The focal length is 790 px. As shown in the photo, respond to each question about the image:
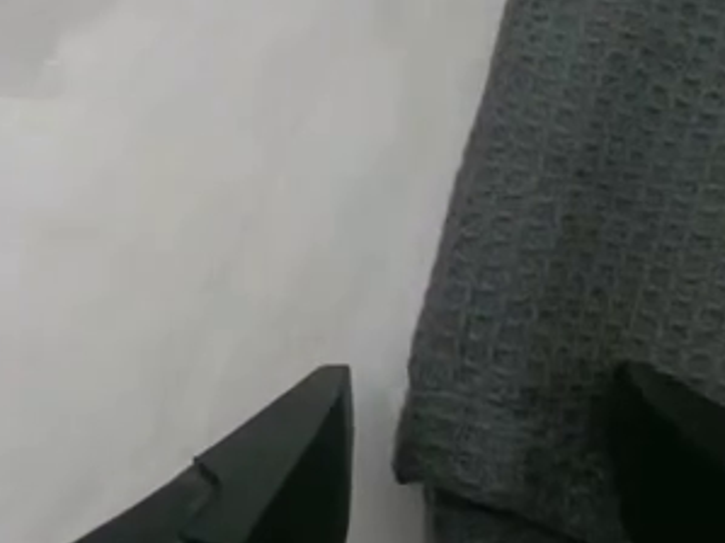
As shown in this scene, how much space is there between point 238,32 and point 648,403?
102 millimetres

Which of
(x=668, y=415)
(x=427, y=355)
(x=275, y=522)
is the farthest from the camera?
(x=427, y=355)

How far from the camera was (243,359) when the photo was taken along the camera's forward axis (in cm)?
13.0

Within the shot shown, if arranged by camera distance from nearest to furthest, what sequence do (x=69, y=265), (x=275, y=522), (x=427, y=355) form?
(x=275, y=522), (x=427, y=355), (x=69, y=265)

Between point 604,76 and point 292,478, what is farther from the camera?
point 604,76

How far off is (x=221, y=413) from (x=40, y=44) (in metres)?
0.09

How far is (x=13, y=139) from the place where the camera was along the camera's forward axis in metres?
0.15

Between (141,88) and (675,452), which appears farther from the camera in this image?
(141,88)

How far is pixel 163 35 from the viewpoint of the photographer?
15.3 centimetres

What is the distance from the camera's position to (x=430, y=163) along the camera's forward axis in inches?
5.28

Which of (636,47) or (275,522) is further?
(636,47)

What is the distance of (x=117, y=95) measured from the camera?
15.1 cm

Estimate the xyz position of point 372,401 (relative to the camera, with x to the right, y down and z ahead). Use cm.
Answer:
(0.2, 2.0, 12.3)

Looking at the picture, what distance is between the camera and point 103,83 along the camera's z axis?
0.15 meters

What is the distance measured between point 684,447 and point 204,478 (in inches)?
1.94

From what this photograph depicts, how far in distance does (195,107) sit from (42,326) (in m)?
0.05

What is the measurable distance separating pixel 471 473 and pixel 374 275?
3.8cm

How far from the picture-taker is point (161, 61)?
15.2 cm

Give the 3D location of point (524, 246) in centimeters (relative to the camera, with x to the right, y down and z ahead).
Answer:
(2.4, -0.4, 11.2)

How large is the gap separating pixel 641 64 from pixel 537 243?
0.112ft

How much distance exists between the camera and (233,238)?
137 mm

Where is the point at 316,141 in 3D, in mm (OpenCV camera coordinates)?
(-8, -23, 140)

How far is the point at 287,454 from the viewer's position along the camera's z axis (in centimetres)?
7.7
